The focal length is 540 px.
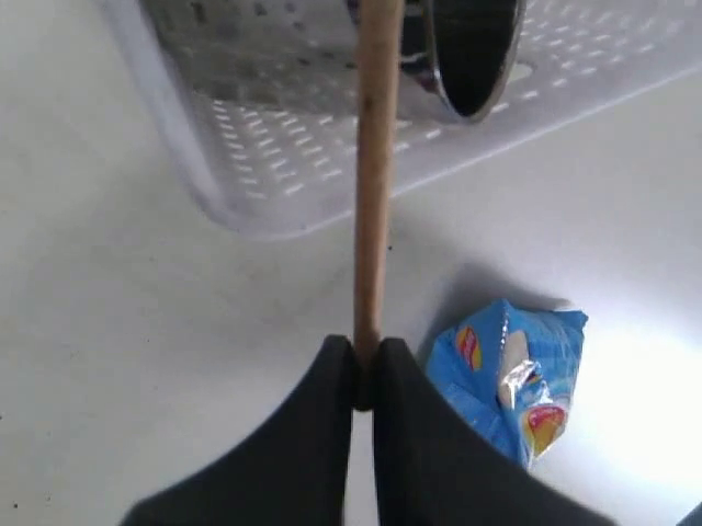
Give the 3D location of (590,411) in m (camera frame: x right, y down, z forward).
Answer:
(0.173, 0.122, 0.392)

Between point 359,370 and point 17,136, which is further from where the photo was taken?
point 17,136

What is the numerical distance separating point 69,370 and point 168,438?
5.9 cm

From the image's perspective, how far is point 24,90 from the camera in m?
0.164

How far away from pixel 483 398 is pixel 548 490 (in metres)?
0.186

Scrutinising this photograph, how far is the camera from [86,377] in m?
0.217

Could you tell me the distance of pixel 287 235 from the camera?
224 mm

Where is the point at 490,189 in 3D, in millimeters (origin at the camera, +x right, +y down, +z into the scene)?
(68, -26, 260)

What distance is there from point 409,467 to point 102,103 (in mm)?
154

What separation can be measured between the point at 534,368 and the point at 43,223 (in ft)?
0.661

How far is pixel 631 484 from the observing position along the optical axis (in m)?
0.477

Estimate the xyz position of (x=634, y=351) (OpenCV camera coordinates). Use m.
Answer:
(0.198, 0.076, 0.380)

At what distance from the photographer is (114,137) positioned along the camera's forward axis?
0.590 feet

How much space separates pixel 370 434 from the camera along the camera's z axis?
11.88 inches

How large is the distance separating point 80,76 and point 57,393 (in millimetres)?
125

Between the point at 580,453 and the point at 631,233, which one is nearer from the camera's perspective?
the point at 631,233

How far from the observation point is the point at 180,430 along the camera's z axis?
0.813 feet

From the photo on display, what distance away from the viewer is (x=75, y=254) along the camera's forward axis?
7.60 inches

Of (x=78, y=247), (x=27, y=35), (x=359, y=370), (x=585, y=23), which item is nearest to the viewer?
(x=359, y=370)

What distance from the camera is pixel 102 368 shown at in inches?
8.57

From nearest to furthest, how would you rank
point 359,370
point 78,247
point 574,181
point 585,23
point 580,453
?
1. point 359,370
2. point 78,247
3. point 585,23
4. point 574,181
5. point 580,453

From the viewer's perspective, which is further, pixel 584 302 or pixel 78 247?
pixel 584 302

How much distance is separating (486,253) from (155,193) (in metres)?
0.165
